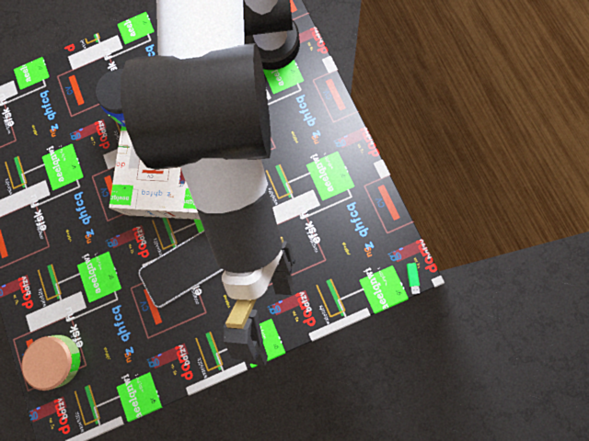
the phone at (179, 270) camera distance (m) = 0.748
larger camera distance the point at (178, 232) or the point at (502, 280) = point at (502, 280)
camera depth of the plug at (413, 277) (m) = 0.715
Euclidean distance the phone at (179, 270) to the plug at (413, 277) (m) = 0.396
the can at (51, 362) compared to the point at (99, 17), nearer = can at (51, 362)
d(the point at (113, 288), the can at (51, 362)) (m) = 0.148
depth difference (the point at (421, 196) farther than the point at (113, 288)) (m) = 0.577
